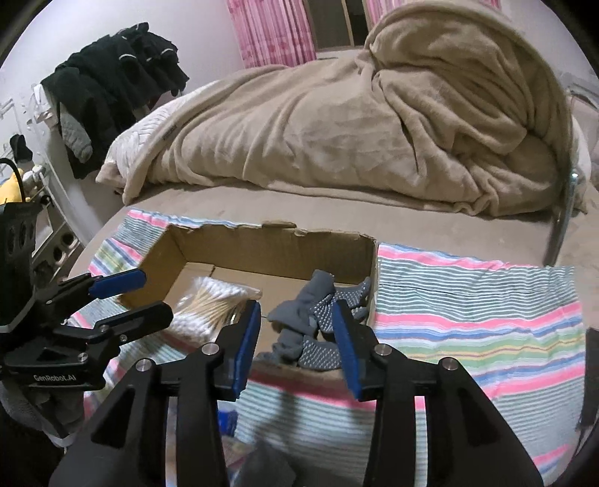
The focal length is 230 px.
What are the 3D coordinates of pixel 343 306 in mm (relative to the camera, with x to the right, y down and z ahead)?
(23, 29, 107)

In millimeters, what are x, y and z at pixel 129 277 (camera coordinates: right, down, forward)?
(-154, 29, 172)

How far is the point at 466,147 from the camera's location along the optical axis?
0.882ft

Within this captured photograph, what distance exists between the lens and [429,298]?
206mm

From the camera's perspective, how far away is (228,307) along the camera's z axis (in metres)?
0.215

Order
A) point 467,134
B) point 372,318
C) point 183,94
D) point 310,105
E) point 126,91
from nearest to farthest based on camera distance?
point 372,318
point 467,134
point 310,105
point 126,91
point 183,94

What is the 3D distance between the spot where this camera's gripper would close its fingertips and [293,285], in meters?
0.122

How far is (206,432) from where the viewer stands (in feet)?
0.140

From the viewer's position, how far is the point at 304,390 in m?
0.167

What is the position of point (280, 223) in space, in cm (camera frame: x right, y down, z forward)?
(-1.5, -2.1, 21.6)

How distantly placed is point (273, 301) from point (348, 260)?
0.298 feet

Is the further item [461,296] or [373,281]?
[461,296]

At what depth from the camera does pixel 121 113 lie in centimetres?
96.4

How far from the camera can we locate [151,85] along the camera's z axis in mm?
1065

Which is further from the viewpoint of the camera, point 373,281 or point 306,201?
point 306,201

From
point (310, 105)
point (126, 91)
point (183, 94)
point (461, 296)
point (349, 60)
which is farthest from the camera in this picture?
point (183, 94)

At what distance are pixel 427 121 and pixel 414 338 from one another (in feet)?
1.011

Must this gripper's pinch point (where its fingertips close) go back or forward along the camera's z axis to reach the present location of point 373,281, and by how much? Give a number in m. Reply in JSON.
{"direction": "forward", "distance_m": 0.033}

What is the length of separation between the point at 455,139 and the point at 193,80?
243.6 centimetres

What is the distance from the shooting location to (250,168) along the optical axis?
435mm

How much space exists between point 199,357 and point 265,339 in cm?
14.4

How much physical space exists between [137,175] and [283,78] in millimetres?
479

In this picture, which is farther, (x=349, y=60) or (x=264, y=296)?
(x=349, y=60)

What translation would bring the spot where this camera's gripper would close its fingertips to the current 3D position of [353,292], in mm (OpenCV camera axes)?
(50, 5, 66)

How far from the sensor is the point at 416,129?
287 millimetres

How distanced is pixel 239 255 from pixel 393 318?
0.588ft

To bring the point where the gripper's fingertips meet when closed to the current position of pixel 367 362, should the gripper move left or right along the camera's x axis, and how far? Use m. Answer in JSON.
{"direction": "right", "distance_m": 0.024}
